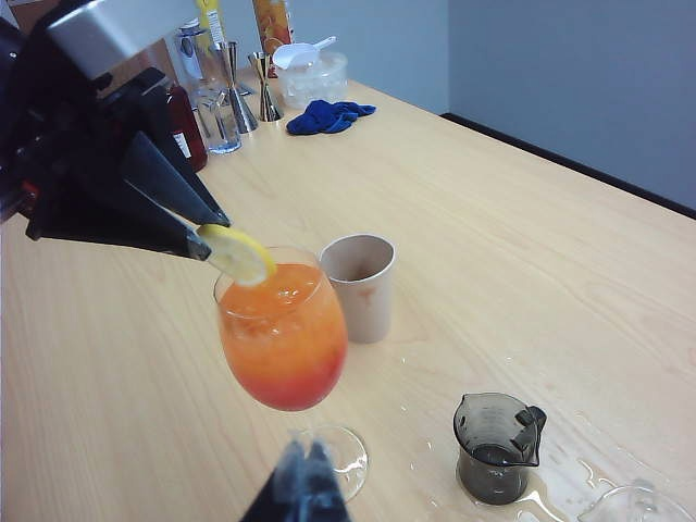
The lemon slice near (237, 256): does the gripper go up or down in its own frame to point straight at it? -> down
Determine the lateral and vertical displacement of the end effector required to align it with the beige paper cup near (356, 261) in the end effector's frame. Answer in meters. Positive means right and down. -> (0.003, 0.189)
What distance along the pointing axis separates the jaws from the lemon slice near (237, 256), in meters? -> 0.187
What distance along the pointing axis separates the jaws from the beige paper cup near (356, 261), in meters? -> 0.375
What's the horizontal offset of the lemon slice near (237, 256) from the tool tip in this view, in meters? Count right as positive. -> -0.064
